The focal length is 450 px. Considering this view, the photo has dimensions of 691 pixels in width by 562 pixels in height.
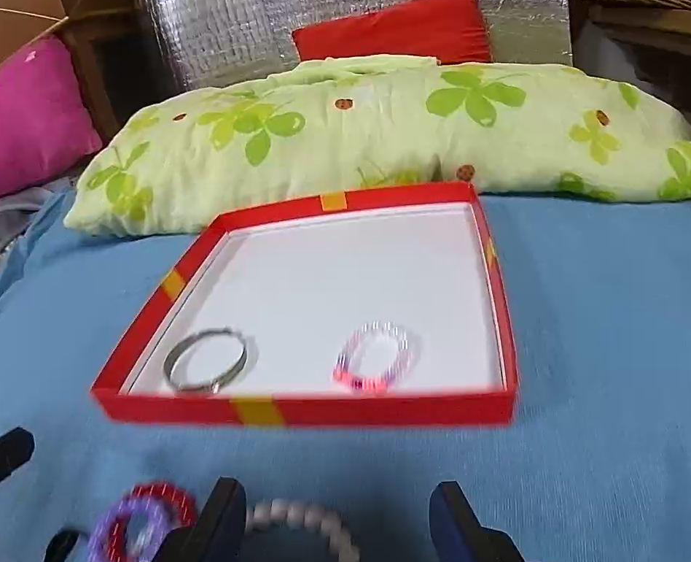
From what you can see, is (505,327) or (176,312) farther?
(176,312)

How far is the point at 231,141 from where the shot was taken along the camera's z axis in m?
0.49

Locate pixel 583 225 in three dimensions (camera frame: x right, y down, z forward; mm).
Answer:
(227, -62, 388)

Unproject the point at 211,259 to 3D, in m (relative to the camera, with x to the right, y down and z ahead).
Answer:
(-0.134, -0.025, 0.440)

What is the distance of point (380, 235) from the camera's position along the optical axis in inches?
16.00

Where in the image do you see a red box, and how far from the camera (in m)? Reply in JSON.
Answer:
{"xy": [181, 401], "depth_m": 0.244}

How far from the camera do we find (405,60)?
72.4cm

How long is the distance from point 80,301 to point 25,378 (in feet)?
0.41

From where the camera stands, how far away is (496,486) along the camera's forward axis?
190 millimetres

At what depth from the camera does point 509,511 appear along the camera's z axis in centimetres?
17.7

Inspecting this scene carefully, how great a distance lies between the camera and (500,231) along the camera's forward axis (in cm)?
39.4

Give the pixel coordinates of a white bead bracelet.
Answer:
(297, 561)

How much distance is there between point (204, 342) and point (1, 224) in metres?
0.68

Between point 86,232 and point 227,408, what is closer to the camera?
point 227,408

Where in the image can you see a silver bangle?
[210, 360]

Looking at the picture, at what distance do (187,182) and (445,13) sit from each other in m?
0.69

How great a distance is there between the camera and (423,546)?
0.17 metres

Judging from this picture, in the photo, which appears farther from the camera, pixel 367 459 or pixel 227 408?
pixel 227 408

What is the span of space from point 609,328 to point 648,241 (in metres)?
0.15

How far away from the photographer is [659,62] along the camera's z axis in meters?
0.77
